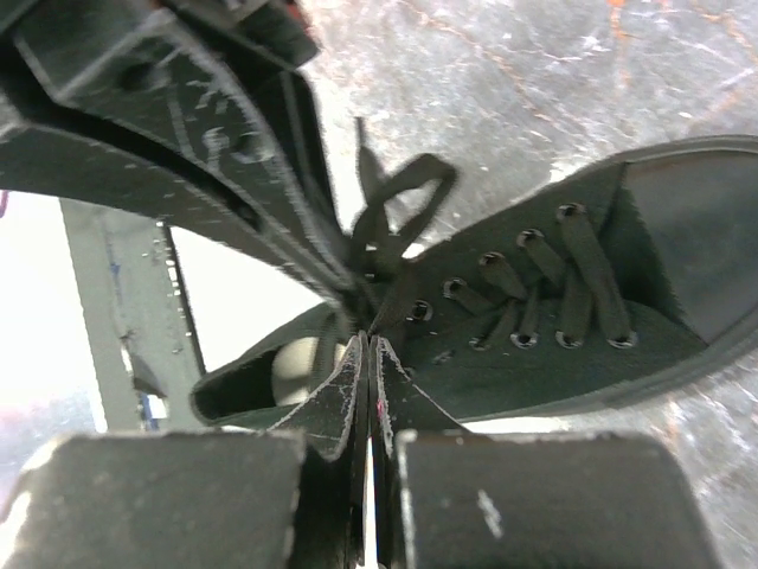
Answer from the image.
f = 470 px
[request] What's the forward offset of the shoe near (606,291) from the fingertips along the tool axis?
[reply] 16mm
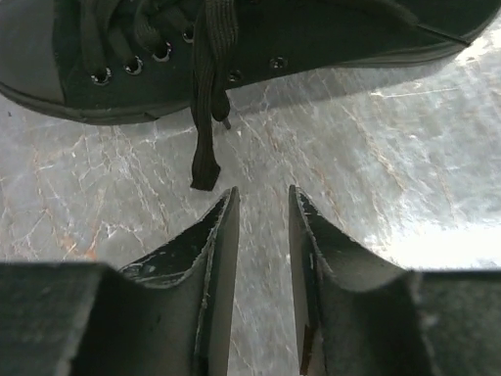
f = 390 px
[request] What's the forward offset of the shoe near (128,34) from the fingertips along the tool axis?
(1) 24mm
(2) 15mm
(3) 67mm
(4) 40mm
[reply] (3) 67mm
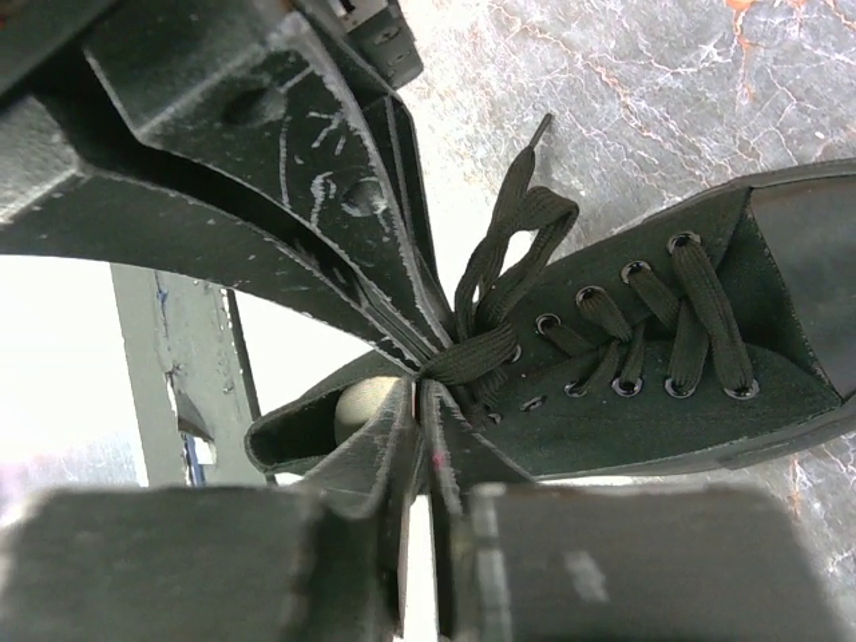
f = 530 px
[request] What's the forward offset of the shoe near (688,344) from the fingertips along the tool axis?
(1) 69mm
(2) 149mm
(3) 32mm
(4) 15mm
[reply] (4) 15mm
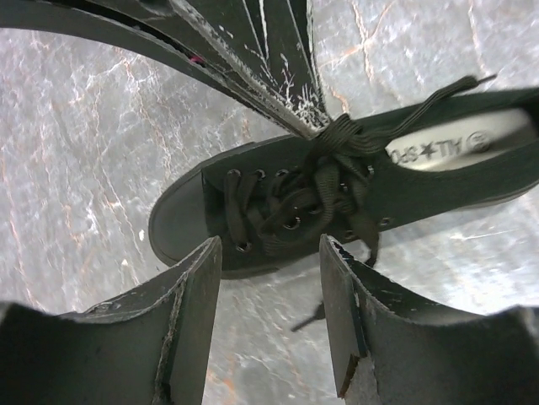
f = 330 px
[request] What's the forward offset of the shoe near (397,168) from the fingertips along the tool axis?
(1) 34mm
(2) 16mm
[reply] (1) 34mm
